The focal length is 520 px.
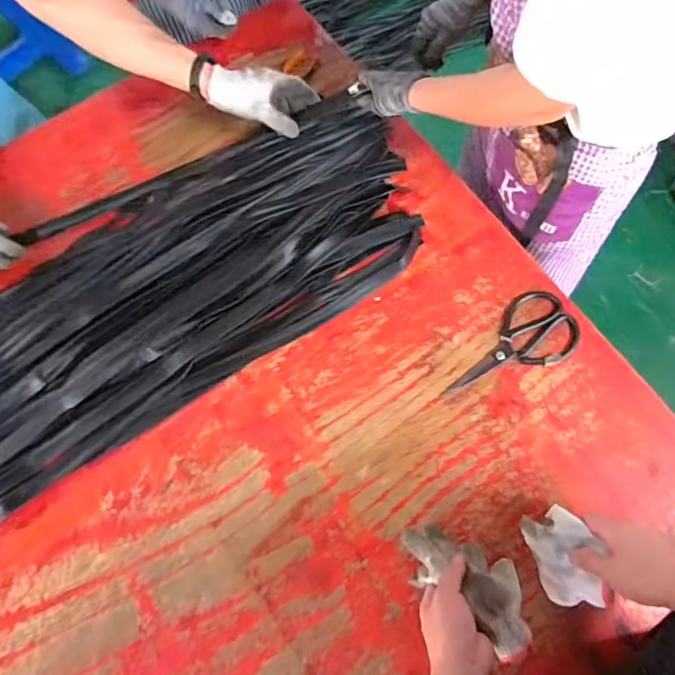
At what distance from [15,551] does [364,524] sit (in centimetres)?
48.2

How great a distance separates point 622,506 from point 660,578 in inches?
7.24

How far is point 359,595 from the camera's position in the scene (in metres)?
0.703

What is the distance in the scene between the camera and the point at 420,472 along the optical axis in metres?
0.731

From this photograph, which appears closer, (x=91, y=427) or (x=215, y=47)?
(x=91, y=427)

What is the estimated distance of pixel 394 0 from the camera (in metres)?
1.939

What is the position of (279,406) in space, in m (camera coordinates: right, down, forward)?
(-0.076, 0.101, 0.794)

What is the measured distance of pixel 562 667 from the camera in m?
0.618

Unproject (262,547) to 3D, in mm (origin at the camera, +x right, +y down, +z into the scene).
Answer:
(-93, 286, 745)

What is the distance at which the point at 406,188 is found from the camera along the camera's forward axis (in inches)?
33.35

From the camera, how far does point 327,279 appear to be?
2.689 ft

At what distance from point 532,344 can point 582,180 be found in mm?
245

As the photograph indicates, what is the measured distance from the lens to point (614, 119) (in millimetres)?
591

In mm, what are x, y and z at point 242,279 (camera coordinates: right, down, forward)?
(-136, -91, 842)

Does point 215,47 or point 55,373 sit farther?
point 215,47

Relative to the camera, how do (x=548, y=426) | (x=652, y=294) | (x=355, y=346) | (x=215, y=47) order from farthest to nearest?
(x=652, y=294), (x=215, y=47), (x=355, y=346), (x=548, y=426)

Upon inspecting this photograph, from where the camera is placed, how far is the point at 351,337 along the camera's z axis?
80.2 centimetres

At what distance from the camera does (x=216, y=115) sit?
0.905 m

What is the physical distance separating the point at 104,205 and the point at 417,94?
0.543 meters

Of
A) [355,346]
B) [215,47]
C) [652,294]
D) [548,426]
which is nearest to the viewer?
[548,426]

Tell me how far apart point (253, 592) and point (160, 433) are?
263 millimetres

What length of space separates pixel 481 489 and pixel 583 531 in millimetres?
160

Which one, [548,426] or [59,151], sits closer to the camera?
[548,426]
